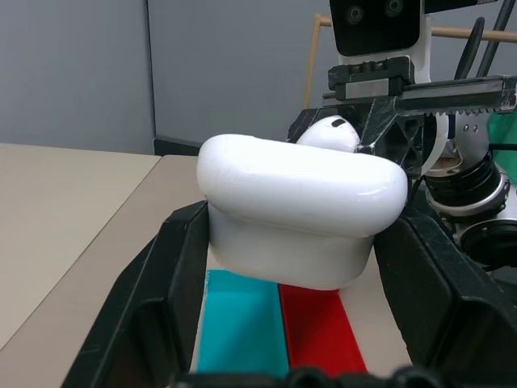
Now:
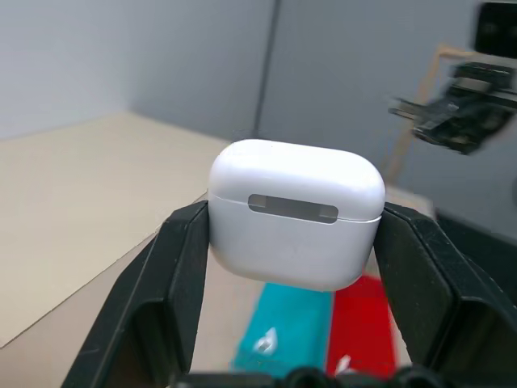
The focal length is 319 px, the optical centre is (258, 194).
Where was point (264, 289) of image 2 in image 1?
hidden
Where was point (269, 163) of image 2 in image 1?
moved
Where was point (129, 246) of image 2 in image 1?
[16, 318]
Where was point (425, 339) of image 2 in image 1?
on the gripper
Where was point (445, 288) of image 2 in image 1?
on the gripper
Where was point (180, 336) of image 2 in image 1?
on the gripper
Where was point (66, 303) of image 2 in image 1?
out of view
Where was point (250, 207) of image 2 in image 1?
moved
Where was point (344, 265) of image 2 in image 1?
moved
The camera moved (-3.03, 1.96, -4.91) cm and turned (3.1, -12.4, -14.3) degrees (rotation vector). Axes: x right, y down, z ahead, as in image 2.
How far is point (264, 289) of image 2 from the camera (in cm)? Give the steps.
Match in image 1: hidden, so can't triangulate
Depth ≈ 35.3 cm
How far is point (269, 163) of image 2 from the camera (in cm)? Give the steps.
Match in image 1: it moved, so can't triangulate
Depth ≈ 8.7 cm
